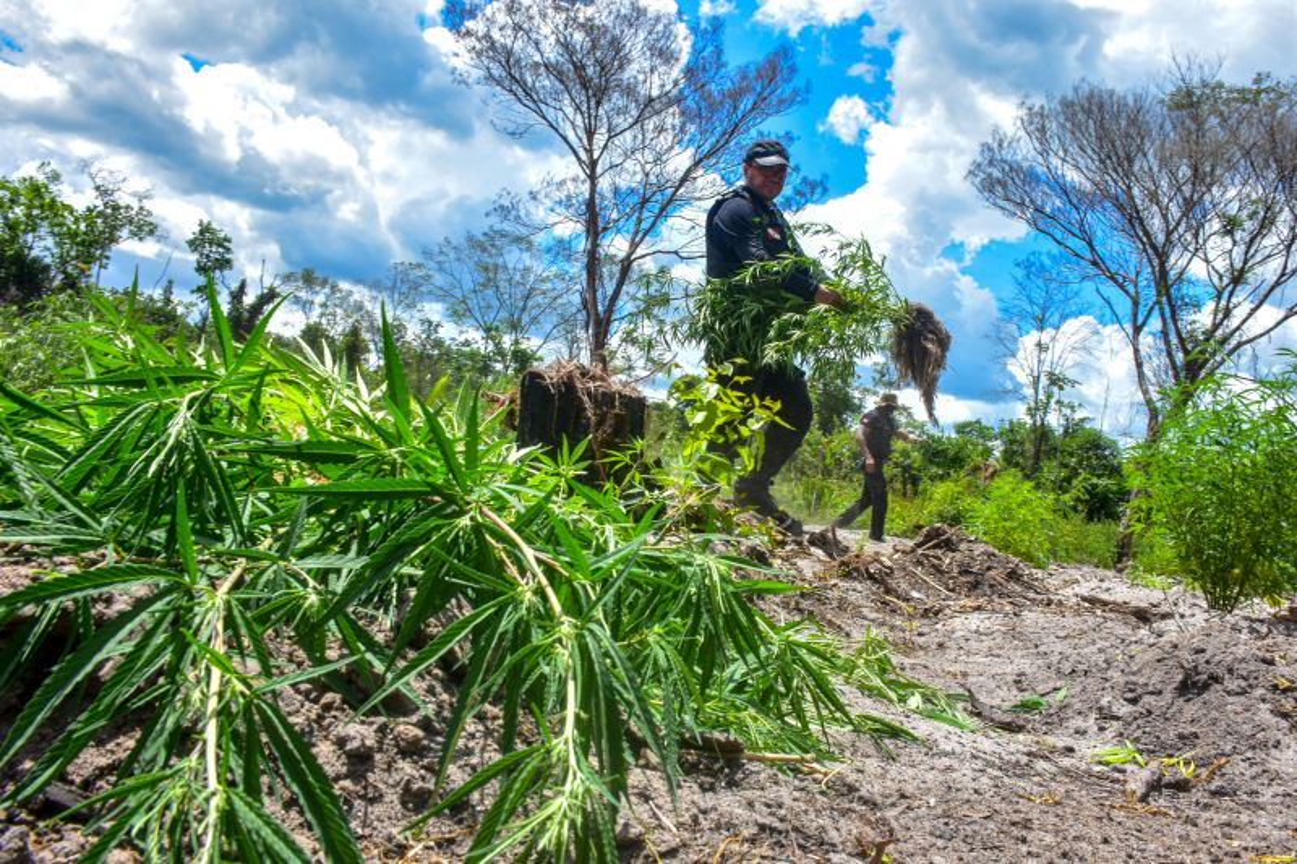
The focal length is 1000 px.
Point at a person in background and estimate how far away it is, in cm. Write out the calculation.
Pixel: (728, 256)
Opposite edges: (754, 143), (783, 529)
Size in the image = sqrt((783 - 754)^2 + (529 - 143)^2) = 387 px
Physical size: about 171.3 cm
Depth = focal length * physical size / size in the image = 1000 * 171.3 / 387 = 442.6 cm
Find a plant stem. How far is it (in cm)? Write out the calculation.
Pixel: (214, 710)
Opposite edges: (205, 859), (240, 561)
Size in the image = sqrt((240 - 205)^2 + (859 - 561)^2) = 300 px
Physical size: about 39.9 cm
Depth = focal length * physical size / size in the image = 1000 * 39.9 / 300 = 133.0 cm
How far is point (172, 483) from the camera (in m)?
1.523
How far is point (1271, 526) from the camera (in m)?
3.668
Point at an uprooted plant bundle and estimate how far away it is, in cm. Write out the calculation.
Pixel: (821, 328)
Opposite edges: (694, 305), (947, 337)
Size in the image = sqrt((947 - 694)^2 + (337 - 305)^2) = 255 px
Physical size: about 107.6 cm
Depth = focal length * physical size / size in the image = 1000 * 107.6 / 255 = 422.0 cm
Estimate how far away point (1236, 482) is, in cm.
371.2
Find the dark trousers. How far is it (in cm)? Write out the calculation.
Pixel: (787, 414)
Opposite edges: (767, 487), (782, 370)
Size in the image = sqrt((782 - 767)^2 + (487 - 370)^2) = 118 px
Physical size: about 54.2 cm
Depth = focal length * physical size / size in the image = 1000 * 54.2 / 118 = 459.3 cm
